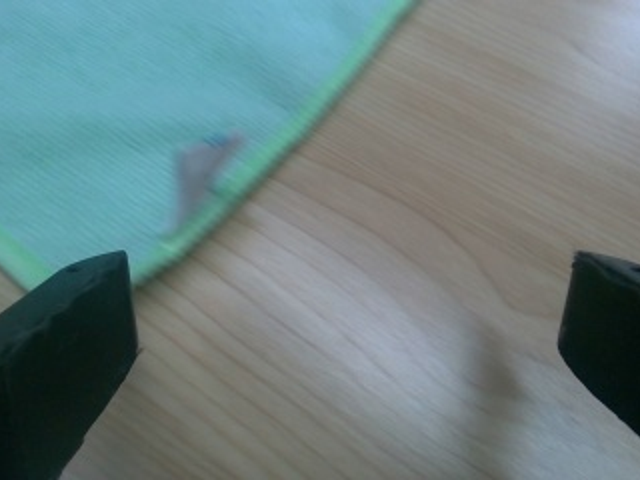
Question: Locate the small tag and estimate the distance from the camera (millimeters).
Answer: (195, 173), 139mm

